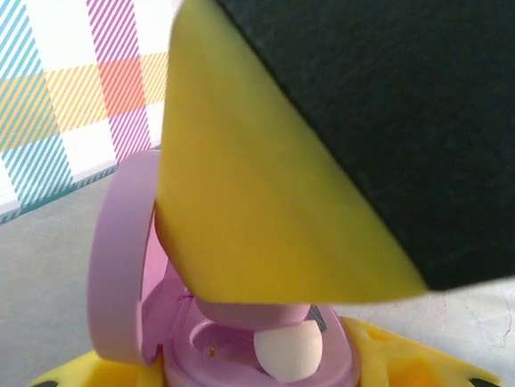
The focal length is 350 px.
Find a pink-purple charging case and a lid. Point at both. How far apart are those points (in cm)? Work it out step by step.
Pink-purple charging case: at (201, 355), depth ≈ 6.0 cm
Lid: at (132, 277), depth ≈ 4.8 cm
Gap across the image ≈ 1.7 cm
Depth gap = 6.0 − 4.8 = 1.2 cm
Total distance = √(gap across the image² + depth gap²) = √(1.7² + 1.2²) = 2.1 cm
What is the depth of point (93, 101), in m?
0.553
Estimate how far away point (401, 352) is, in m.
0.069
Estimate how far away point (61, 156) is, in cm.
53.4
